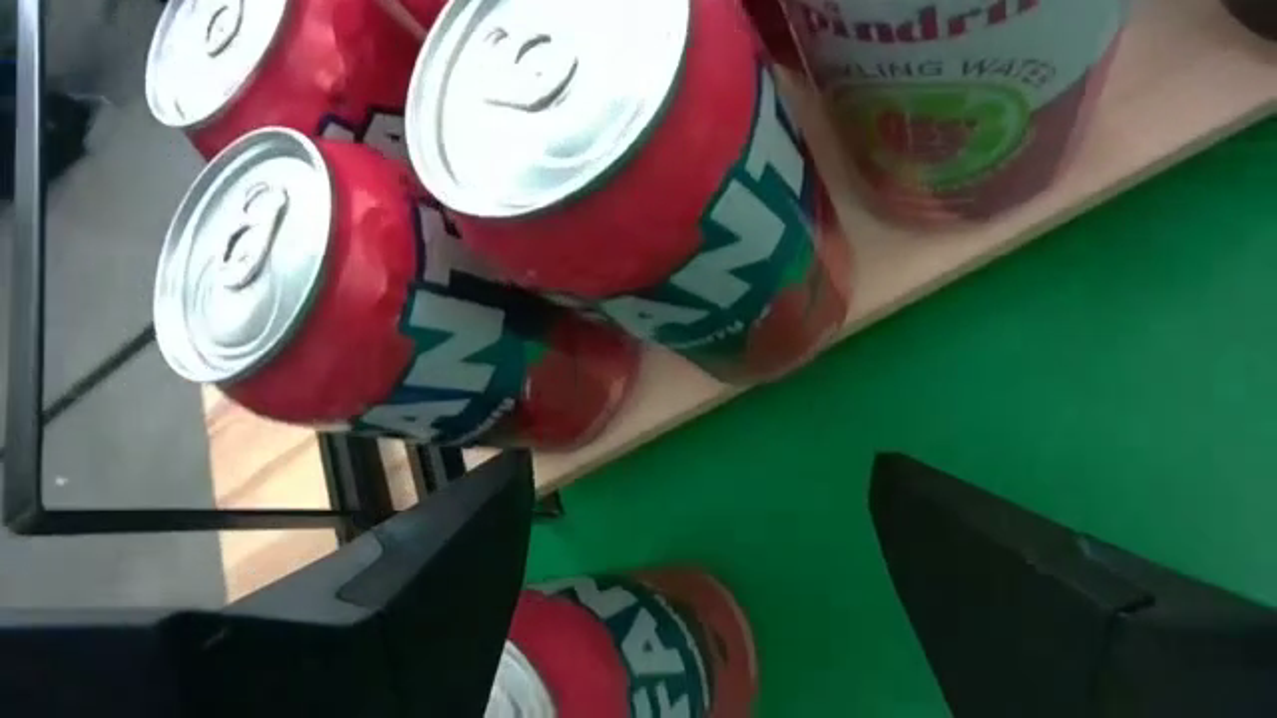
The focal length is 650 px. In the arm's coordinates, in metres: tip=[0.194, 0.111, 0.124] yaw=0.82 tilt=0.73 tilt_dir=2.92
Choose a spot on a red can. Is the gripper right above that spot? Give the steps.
Red can: at (260, 62)
Where the gripper would land: (833, 510)
Error right in the image ≈ -0.089 m
Error up in the image ≈ 0.092 m
Image right, in the arm's axes = (cos(yaw), sin(yaw)) = (cos(0.82), sin(0.82)) = (0.682, 0.731)
Image up, in the arm's axes = (-sin(yaw), cos(yaw)) = (-0.731, 0.682)
Move = error right * image right + error up * image up = -0.089 * (0.682, 0.731) + 0.092 * (-0.731, 0.682) = (-0.128, -0.002) m
Goal = tip + move = (0.194, 0.111) + (-0.128, -0.002) = (0.066, 0.109) m
Distance to move = sqrt((-0.128)^2 + (-0.002)^2) = 0.128 m
Lined up (within 0.02 m)? 0.128 >= 0.02, so no
